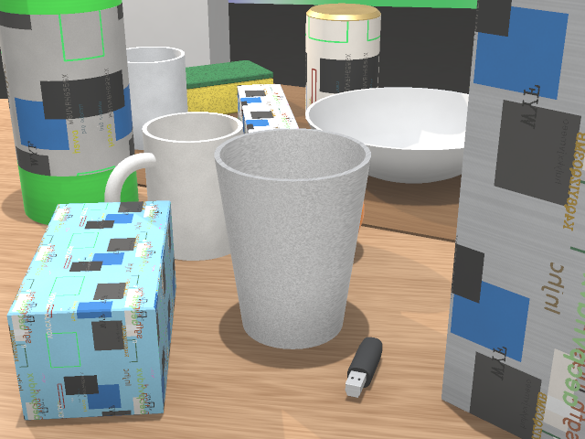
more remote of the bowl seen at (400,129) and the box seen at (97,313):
The bowl.
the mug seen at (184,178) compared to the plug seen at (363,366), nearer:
The plug.
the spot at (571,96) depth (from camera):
31.9 centimetres.
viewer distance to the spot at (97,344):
38.5 centimetres.
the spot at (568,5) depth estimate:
30.9 centimetres.
